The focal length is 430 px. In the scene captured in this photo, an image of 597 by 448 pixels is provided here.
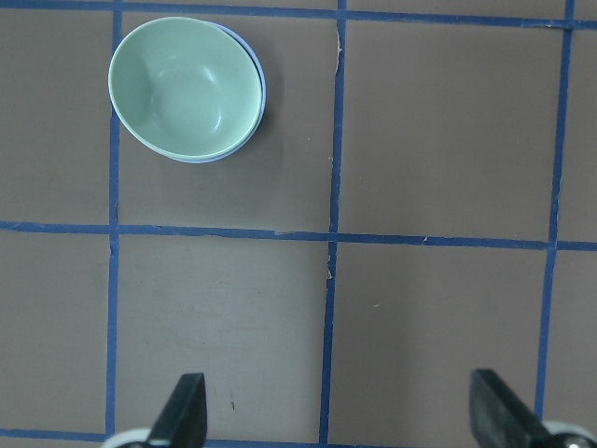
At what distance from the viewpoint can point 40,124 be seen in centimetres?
47.1

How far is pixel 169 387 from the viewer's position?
0.486 metres

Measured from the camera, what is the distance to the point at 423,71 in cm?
46.6

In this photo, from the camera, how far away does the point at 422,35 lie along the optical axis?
0.464m

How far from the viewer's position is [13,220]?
1.564 feet

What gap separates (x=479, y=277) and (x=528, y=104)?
0.195m

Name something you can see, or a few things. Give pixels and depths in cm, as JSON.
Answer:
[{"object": "green bowl", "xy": [184, 88], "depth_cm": 45.8}]

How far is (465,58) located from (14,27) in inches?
19.25

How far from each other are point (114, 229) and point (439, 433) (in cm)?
42.9

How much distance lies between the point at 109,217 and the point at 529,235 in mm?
461

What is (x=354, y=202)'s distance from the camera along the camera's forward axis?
0.474m

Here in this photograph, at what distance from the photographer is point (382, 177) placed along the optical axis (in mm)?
472

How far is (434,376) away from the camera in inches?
19.03

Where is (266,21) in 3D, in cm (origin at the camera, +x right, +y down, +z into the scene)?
(-3.7, -21.9, 46.5)

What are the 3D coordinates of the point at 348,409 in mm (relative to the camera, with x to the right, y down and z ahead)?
(53, 206, 486)
